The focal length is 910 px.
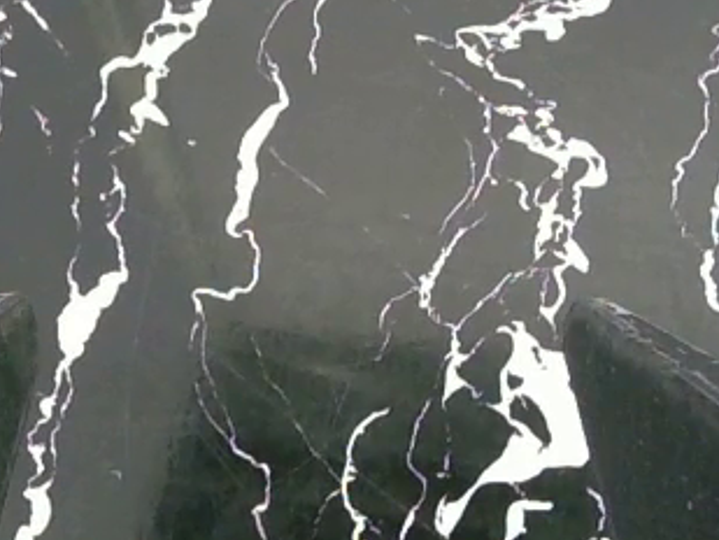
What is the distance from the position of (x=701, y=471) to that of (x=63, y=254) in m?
0.20

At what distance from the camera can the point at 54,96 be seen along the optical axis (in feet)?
0.93

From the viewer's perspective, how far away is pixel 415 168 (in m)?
0.27

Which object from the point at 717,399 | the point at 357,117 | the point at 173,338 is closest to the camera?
the point at 717,399

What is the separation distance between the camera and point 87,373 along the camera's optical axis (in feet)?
0.79

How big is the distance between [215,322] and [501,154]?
97mm

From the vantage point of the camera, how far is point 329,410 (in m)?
0.23

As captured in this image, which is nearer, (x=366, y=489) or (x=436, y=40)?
(x=366, y=489)

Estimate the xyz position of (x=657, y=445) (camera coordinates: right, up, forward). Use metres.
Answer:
(0.039, -0.023, 0.122)

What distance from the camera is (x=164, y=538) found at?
22.0 cm

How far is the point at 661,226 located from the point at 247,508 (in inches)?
5.37

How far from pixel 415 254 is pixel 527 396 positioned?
0.05 meters

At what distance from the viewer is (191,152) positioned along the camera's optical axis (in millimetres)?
273

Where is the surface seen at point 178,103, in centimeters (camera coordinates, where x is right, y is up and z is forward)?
(-5.7, 5.3, 28.1)

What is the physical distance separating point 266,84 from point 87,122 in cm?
5.7

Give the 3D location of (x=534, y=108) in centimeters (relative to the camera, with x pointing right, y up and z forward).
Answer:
(5.3, 5.0, 27.8)

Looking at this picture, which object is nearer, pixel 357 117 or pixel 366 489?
pixel 366 489

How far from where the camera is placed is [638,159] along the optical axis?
26.8cm

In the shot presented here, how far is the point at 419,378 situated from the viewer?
0.24 meters

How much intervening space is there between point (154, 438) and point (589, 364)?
0.12 meters

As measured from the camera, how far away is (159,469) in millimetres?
228

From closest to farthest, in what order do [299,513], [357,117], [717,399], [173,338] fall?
[717,399]
[299,513]
[173,338]
[357,117]

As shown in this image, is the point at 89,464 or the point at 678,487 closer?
the point at 678,487
